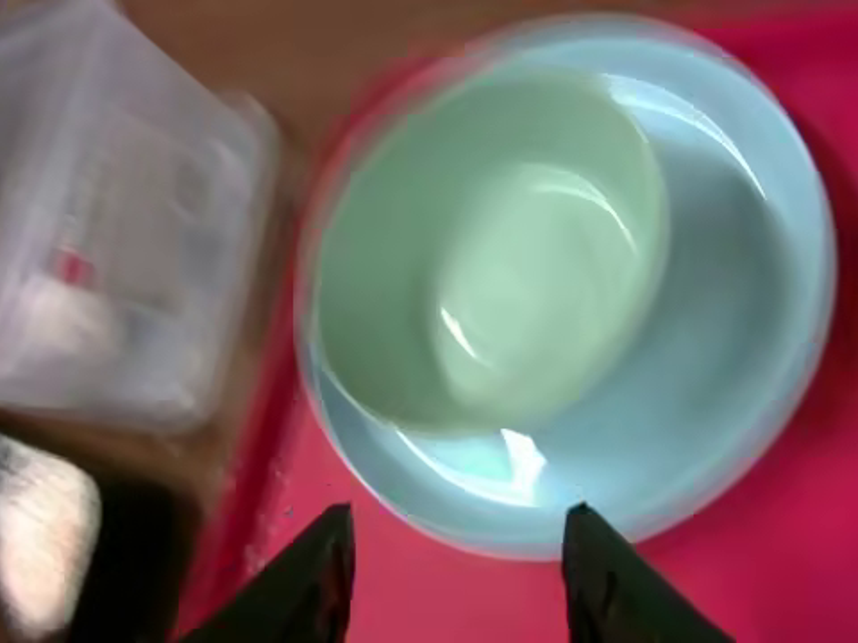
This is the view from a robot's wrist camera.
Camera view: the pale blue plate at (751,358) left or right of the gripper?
right
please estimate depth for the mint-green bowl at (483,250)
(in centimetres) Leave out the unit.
22
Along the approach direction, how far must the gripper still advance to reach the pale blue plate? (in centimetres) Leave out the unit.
7
